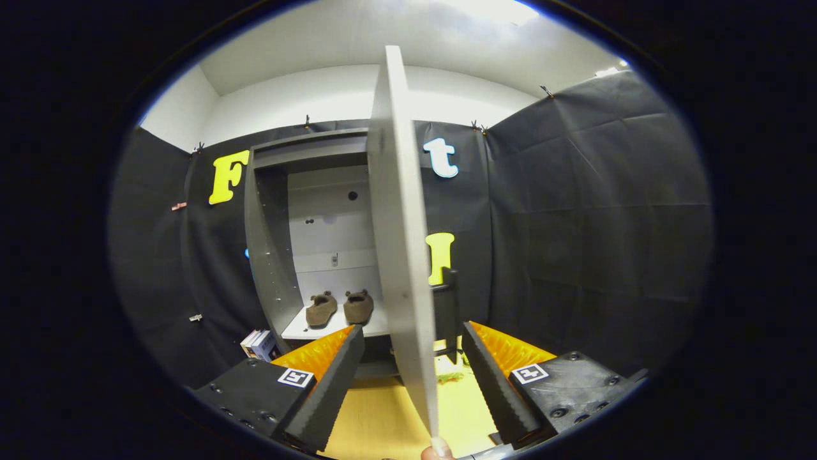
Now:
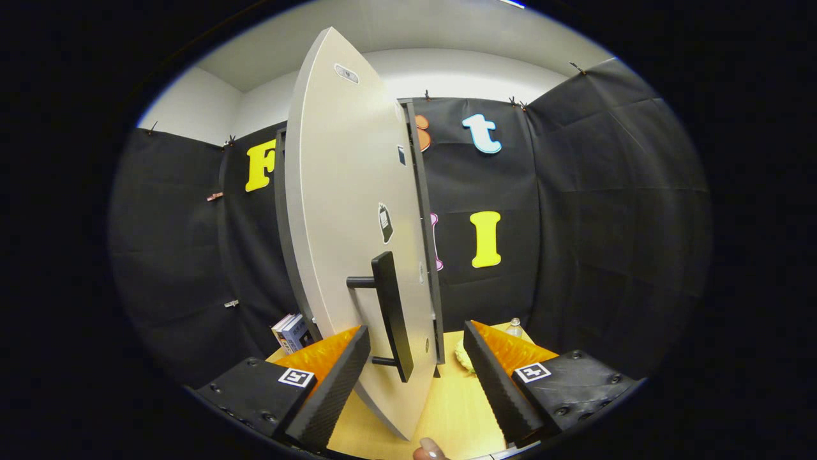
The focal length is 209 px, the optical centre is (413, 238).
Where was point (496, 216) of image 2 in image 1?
[451, 237]
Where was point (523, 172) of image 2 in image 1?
[477, 195]
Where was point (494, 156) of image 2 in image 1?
[450, 180]
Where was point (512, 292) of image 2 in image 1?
[469, 305]
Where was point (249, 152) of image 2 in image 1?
[215, 162]
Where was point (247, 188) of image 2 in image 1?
[211, 200]
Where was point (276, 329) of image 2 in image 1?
[244, 345]
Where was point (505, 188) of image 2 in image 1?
[459, 210]
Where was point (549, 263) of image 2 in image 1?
[502, 279]
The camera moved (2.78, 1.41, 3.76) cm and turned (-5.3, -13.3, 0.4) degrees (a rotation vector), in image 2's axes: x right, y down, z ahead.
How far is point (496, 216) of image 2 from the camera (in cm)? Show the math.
In image 1: (451, 237)
Lens distortion: small
Corrected for the turn = (451, 237) rotated by (5.3, 13.3, -0.4) degrees = (505, 216)
Disparity in x = 505 − 496 = 9 px, too small to triangulate
Depth by eye ≈ 95.5 cm
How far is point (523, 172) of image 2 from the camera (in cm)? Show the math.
In image 1: (477, 195)
Lens distortion: too large to triangulate
Depth by eye ≈ 93.1 cm
